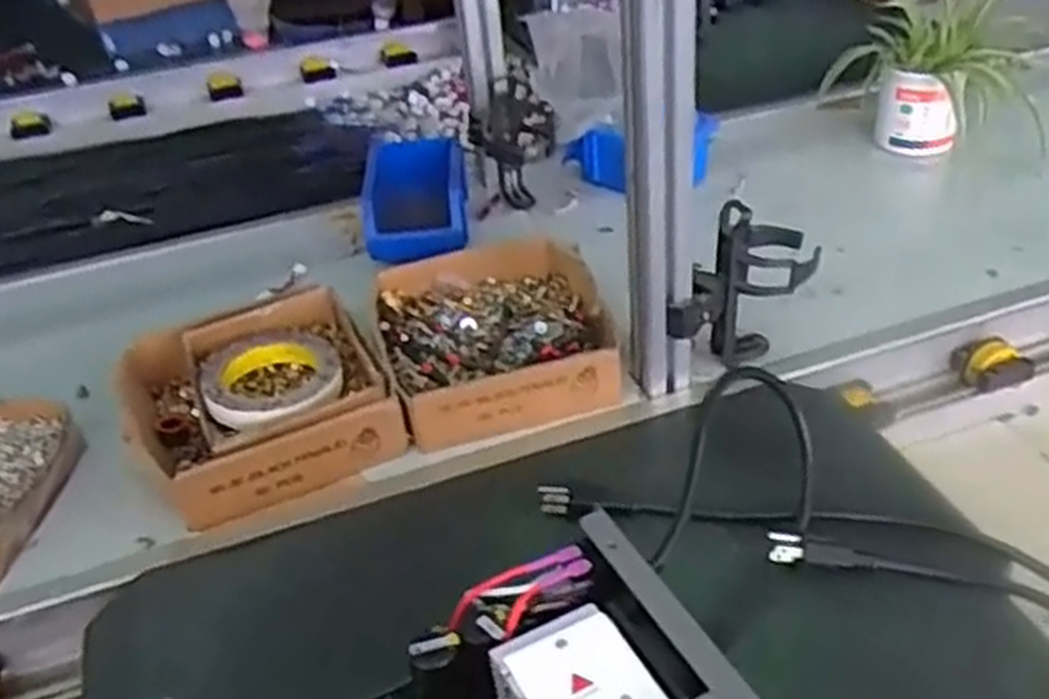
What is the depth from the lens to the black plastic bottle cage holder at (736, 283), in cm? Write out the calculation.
Opposite edges: (792, 229), (721, 363)
Physical span across the line of sight ≈ 12.4 cm
Span in pixels = √((792 − 721)² + (363 − 229)²) = 152 px
Focal length ≈ 1000 px
Distance = focal length × physical span ÷ span in pixels = 1000 × 12.4 ÷ 152 = 81.6 cm
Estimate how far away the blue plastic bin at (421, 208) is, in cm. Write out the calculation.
Opposite edges: (412, 139), (412, 261)
Physical span across the line of sight ≈ 12.7 cm
Span in pixels = 261 − 139 = 122 px
Distance = focal length × physical span ÷ span in pixels = 1000 × 12.7 ÷ 122 = 104.1 cm
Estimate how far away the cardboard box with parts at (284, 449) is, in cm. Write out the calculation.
Opposite edges: (130, 447), (378, 361)
Physical span across the line of sight ≈ 21.3 cm
Span in pixels = √((378 − 130)² + (447 − 361)²) = 262 px
Distance = focal length × physical span ÷ span in pixels = 1000 × 21.3 ÷ 262 = 81.3 cm
